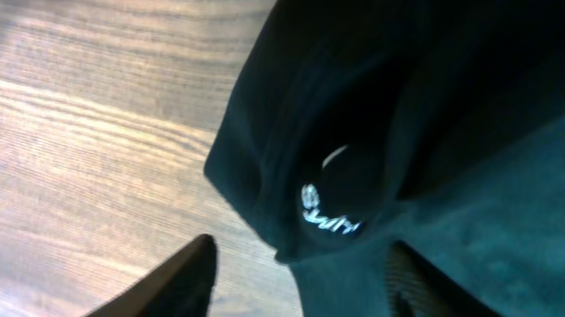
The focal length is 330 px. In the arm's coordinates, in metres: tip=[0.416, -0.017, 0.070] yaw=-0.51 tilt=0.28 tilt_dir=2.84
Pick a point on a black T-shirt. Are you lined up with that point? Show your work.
Black T-shirt: at (483, 107)
Spot straight below the gripper: (338, 152)
Gap right in the image ~ 0.054 m
Gap up in the image ~ 0.024 m
Image right, in the arm's axes = (cos(yaw), sin(yaw)) = (cos(-0.51), sin(-0.51)) = (0.873, -0.488)
Image up, in the arm's axes = (-sin(yaw), cos(yaw)) = (0.488, 0.873)
Move = gap right * image right + gap up * image up = 0.054 * (0.873, -0.488) + 0.024 * (0.488, 0.873) = (0.059, -0.005) m
Goal = tip + move = (0.416, -0.017) + (0.059, -0.005) = (0.475, -0.022) m
Length of the move = sqrt(0.059**2 + (-0.005)**2) = 0.059 m
Lined up (within 0.02 m)? 0.059 >= 0.02, so no
